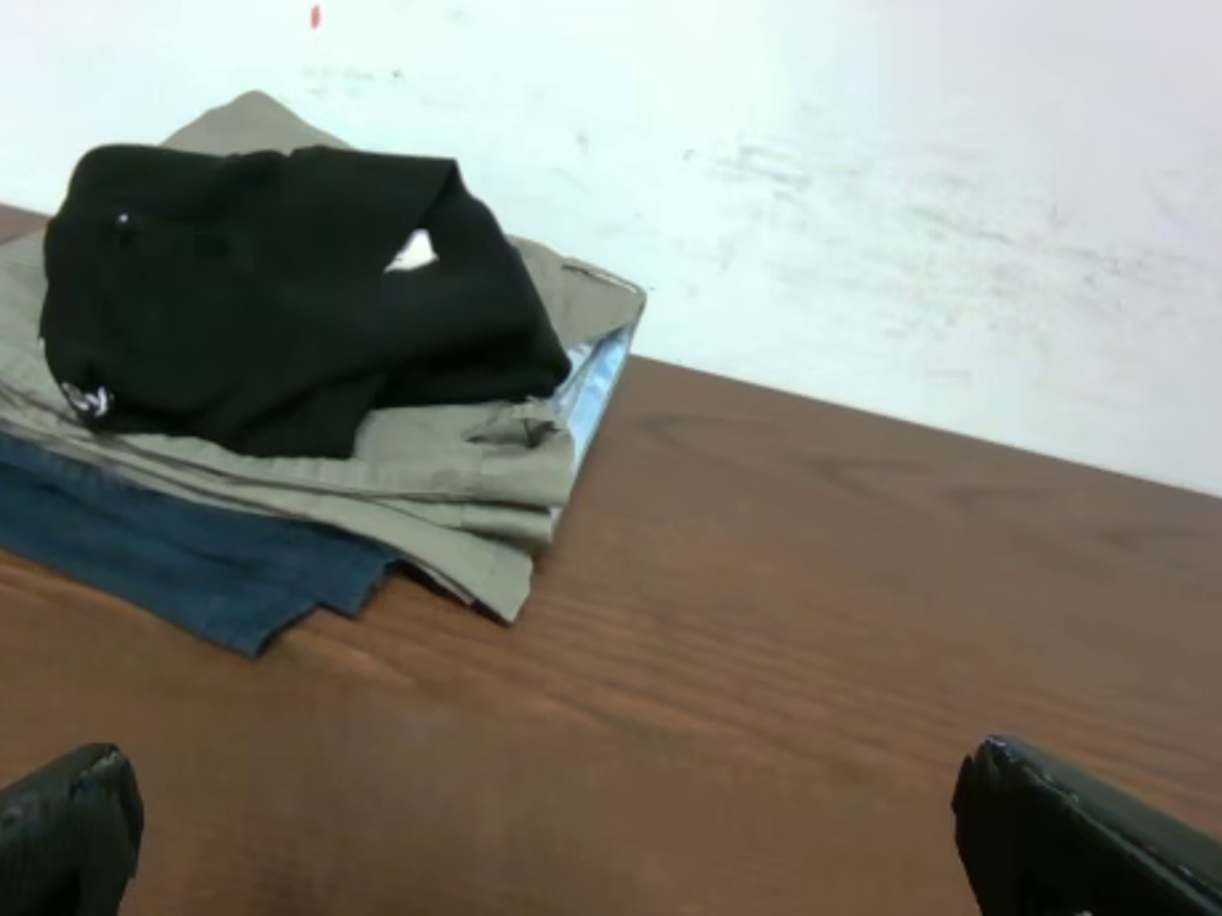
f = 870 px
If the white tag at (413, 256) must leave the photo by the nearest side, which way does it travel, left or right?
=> Left.
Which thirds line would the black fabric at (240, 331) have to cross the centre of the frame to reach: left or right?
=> Right.
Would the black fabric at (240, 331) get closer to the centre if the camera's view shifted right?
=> No.
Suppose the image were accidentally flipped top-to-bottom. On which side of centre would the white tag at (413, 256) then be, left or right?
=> Left.
